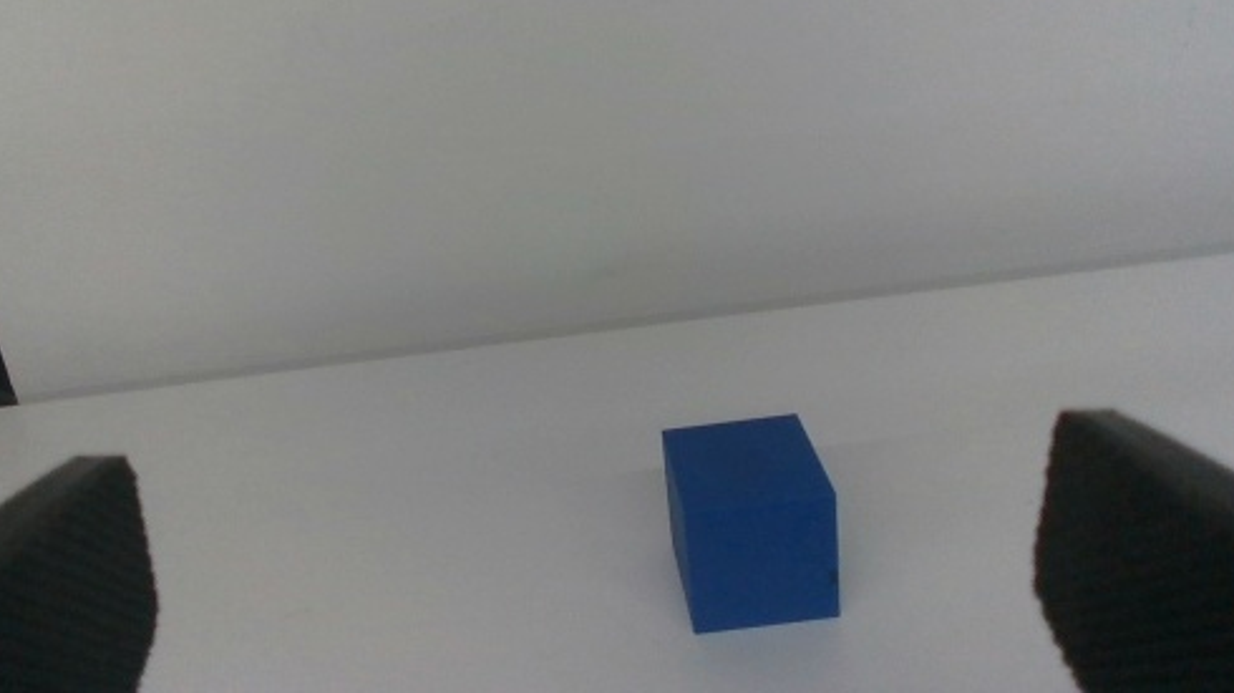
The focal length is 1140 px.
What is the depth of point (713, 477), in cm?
38.4
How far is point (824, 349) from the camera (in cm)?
56.1
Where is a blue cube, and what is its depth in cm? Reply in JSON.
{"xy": [751, 487], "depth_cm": 37.4}
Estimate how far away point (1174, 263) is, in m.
0.599
